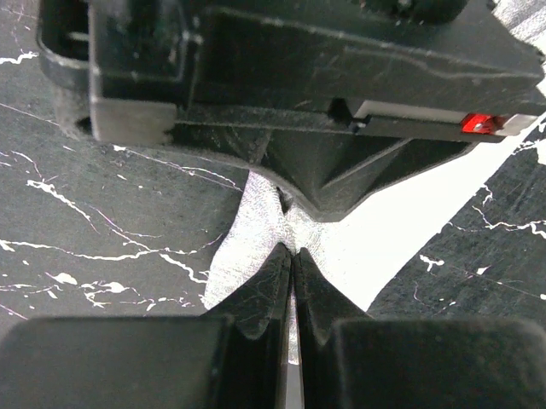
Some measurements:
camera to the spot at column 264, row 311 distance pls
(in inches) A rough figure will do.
3 in

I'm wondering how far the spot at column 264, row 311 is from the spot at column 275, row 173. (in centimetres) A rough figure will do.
4 cm

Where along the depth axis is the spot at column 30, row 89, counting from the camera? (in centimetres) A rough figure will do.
15 cm

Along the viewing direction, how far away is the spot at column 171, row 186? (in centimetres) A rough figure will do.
17 cm

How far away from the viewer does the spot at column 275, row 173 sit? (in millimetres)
101 mm

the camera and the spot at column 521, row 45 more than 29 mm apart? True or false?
true

